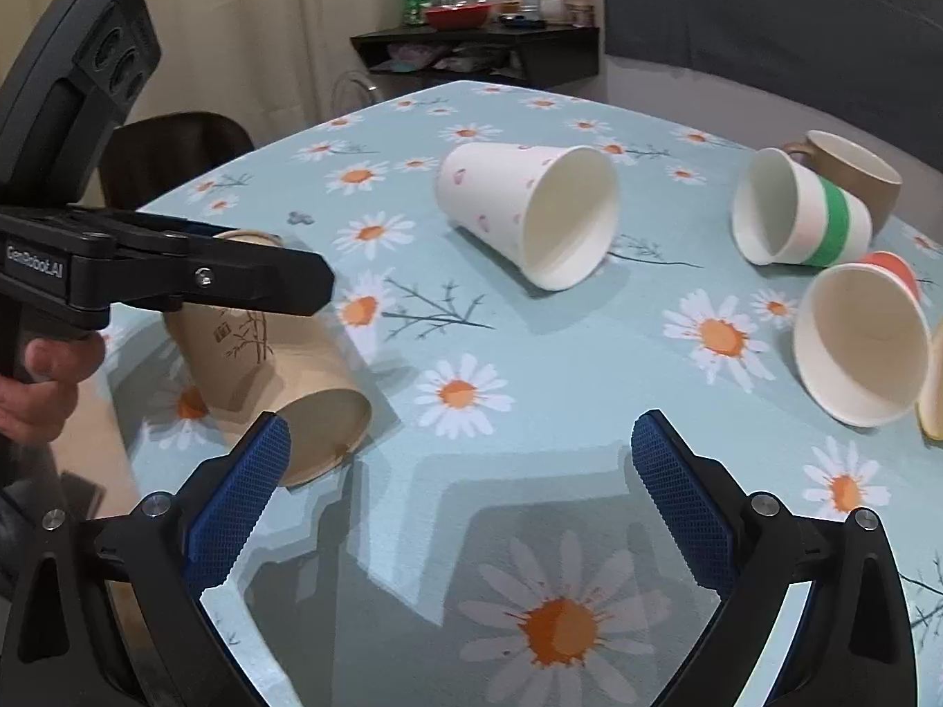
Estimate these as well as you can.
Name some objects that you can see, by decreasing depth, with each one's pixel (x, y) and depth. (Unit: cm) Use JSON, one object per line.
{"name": "red bowl", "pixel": [474, 16], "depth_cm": 88.1}
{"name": "black chair", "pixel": [143, 160], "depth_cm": 54.0}
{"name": "white paper cup", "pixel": [783, 212], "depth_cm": 21.9}
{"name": "white paper cup", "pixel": [553, 212], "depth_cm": 21.2}

